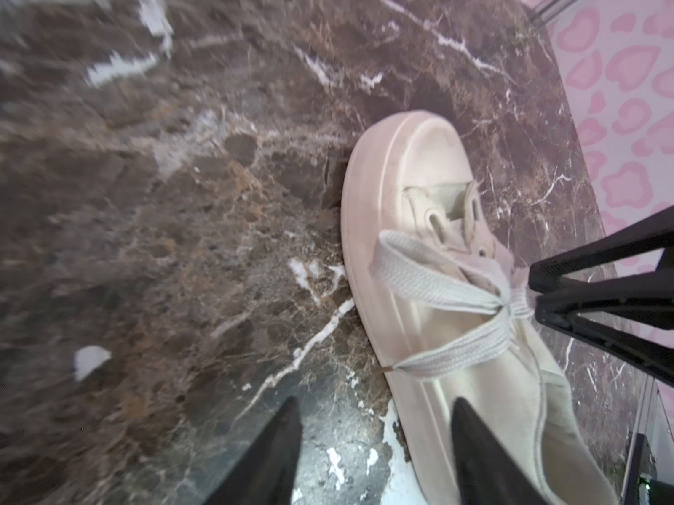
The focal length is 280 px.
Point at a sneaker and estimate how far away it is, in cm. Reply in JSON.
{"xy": [437, 281], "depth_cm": 13.6}
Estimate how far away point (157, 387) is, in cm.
11.0
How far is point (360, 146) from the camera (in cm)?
17.3
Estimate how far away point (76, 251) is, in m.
0.10
